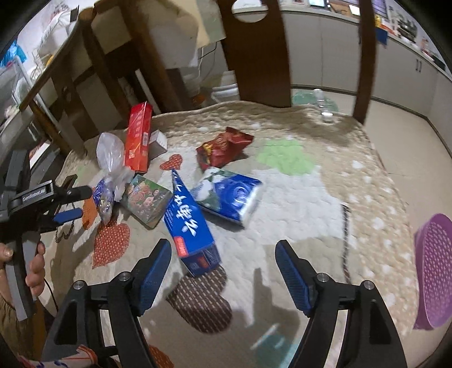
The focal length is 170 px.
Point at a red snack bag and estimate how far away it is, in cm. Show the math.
Position in the image: (223, 147)
Endpoints: (199, 165), (245, 133)
Size in pixels = √((245 − 199)² + (165 − 133)²) = 56 px
True size ≈ 8.4 cm
Distance from the camera = focal length × true size ÷ size in pixels = 170 × 8.4 ÷ 56 = 25.5 cm
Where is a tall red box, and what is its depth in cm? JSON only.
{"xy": [138, 139], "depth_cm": 26.8}
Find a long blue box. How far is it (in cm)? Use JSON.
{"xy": [189, 224], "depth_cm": 15.7}
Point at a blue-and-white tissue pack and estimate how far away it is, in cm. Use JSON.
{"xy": [229, 195], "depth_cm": 18.8}
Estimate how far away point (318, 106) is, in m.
0.28
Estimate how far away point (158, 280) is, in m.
0.09
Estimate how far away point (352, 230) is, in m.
0.15
